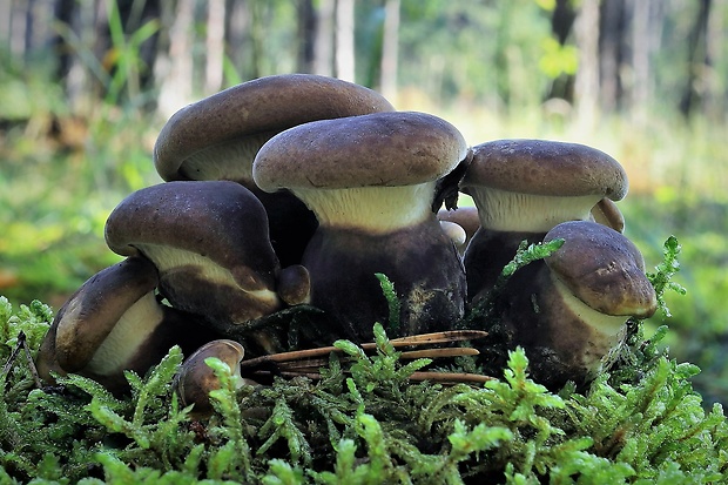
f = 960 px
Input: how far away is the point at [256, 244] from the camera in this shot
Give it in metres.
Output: 0.25
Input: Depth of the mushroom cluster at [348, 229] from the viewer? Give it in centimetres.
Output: 26
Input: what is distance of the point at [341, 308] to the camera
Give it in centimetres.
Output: 25
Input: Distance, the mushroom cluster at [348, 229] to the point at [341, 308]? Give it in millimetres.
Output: 21
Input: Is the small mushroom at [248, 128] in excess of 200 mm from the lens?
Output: Yes
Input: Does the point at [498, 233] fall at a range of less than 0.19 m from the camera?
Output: No
